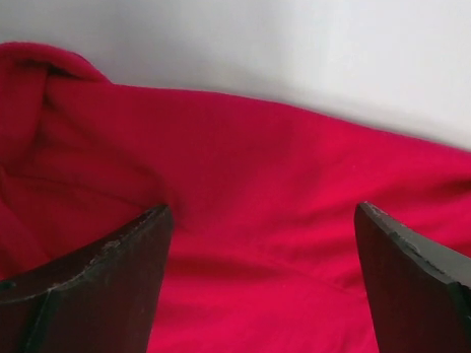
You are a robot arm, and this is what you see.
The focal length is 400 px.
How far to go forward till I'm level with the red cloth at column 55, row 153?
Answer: about 6 millimetres
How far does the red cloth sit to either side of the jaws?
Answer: left 68 millimetres
